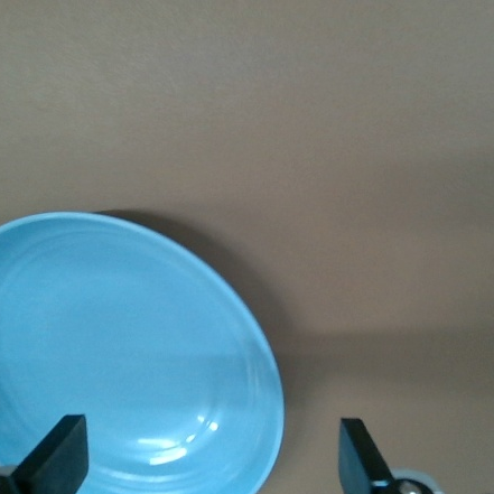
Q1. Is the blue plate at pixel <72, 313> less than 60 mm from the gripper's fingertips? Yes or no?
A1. No.

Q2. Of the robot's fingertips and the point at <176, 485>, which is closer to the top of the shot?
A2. The robot's fingertips.

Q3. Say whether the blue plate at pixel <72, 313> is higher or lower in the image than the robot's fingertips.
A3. Higher.

